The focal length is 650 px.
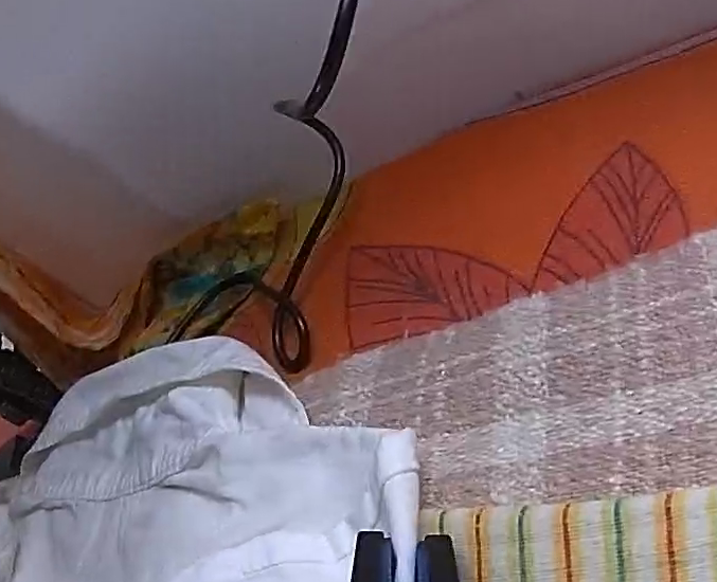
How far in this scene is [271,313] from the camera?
0.221 meters

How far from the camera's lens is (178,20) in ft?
0.686

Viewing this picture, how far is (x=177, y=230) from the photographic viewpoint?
0.922 feet

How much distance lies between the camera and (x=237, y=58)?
222mm

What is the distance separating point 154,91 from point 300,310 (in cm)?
10.4

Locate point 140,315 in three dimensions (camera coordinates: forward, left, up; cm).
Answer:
(28.7, 9.9, -0.9)

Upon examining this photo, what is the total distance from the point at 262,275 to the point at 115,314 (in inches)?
3.98

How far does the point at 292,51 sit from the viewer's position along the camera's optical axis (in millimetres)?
219

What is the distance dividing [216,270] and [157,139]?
0.059 meters

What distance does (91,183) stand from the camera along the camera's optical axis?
0.264 metres

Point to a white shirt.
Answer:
[178, 557]

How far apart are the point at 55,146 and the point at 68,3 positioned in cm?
6.9

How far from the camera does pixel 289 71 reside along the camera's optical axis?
0.736 feet

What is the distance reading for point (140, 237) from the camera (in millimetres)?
286

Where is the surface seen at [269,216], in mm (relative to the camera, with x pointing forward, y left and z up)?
(253, 35, 30)
